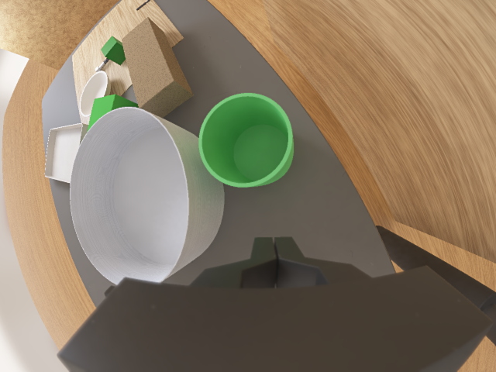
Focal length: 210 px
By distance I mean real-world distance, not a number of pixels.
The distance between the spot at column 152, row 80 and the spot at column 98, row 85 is 0.228 metres.
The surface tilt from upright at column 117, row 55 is 0°.
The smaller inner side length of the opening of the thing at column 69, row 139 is 0.124 metres.
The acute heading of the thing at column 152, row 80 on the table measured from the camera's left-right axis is 63°.
